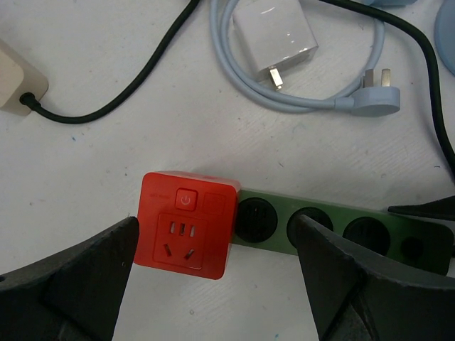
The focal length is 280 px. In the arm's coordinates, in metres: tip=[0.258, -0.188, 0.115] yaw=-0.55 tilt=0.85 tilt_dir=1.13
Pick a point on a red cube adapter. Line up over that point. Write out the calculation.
Red cube adapter: at (187, 209)
Going straight down, the gripper lands at: (221, 214)
Gap right in the picture ≈ -0.020 m
Gap up in the picture ≈ 0.003 m
Picture right, in the arm's axes = (cos(yaw), sin(yaw)) = (cos(-0.55), sin(-0.55)) = (0.853, -0.523)
Picture up, in the arm's axes = (-sin(yaw), cos(yaw)) = (0.523, 0.853)
Move = gap right · picture right + gap up · picture up = -0.020 · (0.853, -0.523) + 0.003 · (0.523, 0.853) = (-0.015, 0.013) m
Goal = tip + move = (0.258, -0.188) + (-0.015, 0.013) = (0.243, -0.175) m
Distance to move = √((-0.015)² + 0.013²) = 0.01985 m
Lined up to begin with (within 0.02 m)? 0.01985 < 0.02, so yes
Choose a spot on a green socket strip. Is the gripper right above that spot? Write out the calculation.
Green socket strip: at (436, 237)
Going straight down, the gripper lands at: (221, 214)
Gap right in the picture ≈ 0.160 m
Gap up in the picture ≈ -0.024 m
Picture right, in the arm's axes = (cos(yaw), sin(yaw)) = (cos(-0.55), sin(-0.55)) = (0.853, -0.523)
Picture up, in the arm's axes = (-sin(yaw), cos(yaw)) = (0.523, 0.853)
Move = gap right · picture right + gap up · picture up = 0.160 · (0.853, -0.523) + (-0.024) · (0.523, 0.853) = (0.124, -0.104) m
Goal = tip + move = (0.258, -0.188) + (0.124, -0.104) = (0.382, -0.292) m
Distance to move = √(0.124² + (-0.104)²) = 0.162 m
Lined up (within 0.02 m)? 0.162 ≥ 0.02, so no
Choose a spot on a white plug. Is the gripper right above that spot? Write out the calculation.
White plug: at (277, 38)
Going straight down, the gripper lands at: (221, 214)
Gap right in the picture ≈ 0.036 m
Gap up in the picture ≈ 0.134 m
Picture right, in the arm's axes = (cos(yaw), sin(yaw)) = (cos(-0.55), sin(-0.55)) = (0.853, -0.523)
Picture up, in the arm's axes = (-sin(yaw), cos(yaw)) = (0.523, 0.853)
Move = gap right · picture right + gap up · picture up = 0.036 · (0.853, -0.523) + 0.134 · (0.523, 0.853) = (0.101, 0.095) m
Goal = tip + move = (0.258, -0.188) + (0.101, 0.095) = (0.359, -0.093) m
Distance to move = √(0.101² + 0.095²) = 0.139 m
Lined up (within 0.02 m)? 0.139 ≥ 0.02, so no
